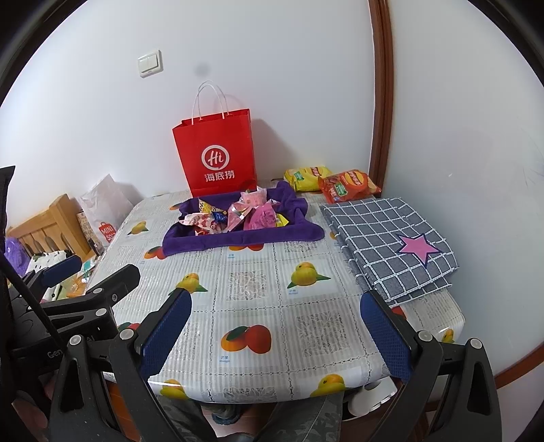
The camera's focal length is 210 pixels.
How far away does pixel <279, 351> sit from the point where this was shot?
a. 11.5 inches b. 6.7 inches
a
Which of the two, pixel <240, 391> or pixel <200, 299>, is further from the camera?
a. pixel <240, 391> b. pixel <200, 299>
b
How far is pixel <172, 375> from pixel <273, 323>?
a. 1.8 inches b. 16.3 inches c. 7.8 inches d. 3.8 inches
c
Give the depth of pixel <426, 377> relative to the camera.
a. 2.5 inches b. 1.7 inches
b
